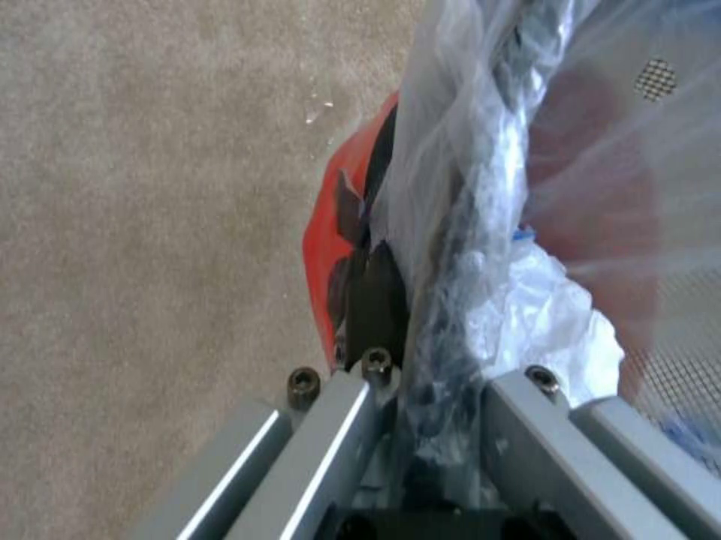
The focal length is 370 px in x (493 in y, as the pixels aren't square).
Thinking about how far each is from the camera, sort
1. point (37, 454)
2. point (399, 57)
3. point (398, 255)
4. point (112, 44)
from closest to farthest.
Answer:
1. point (398, 255)
2. point (37, 454)
3. point (112, 44)
4. point (399, 57)

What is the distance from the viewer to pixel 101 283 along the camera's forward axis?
1.374 ft

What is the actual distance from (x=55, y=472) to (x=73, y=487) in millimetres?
22

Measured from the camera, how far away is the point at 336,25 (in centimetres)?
57.8

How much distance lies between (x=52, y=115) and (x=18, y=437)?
266 mm

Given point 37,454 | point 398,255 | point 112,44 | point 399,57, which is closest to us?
point 398,255

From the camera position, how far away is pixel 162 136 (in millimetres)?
461

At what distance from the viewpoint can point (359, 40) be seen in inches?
23.31

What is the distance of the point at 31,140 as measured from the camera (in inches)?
16.02

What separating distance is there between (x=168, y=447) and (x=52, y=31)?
0.391m

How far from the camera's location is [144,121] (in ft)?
1.494

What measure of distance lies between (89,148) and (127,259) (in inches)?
4.26

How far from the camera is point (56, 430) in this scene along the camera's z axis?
387 millimetres

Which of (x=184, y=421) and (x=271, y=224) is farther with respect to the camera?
(x=271, y=224)

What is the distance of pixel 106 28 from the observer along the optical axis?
1.477 feet

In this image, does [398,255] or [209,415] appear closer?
[398,255]

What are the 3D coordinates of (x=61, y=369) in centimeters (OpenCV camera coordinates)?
(-32.3, 8.0, 39.4)

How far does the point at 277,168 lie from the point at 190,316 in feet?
0.617

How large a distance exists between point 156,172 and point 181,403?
21.6 centimetres

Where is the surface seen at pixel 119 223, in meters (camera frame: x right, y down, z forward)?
(-0.285, -0.042, 0.432)

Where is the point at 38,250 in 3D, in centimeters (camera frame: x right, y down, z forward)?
(-35.1, -1.7, 39.8)

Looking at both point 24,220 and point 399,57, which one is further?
point 399,57

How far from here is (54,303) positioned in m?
0.399
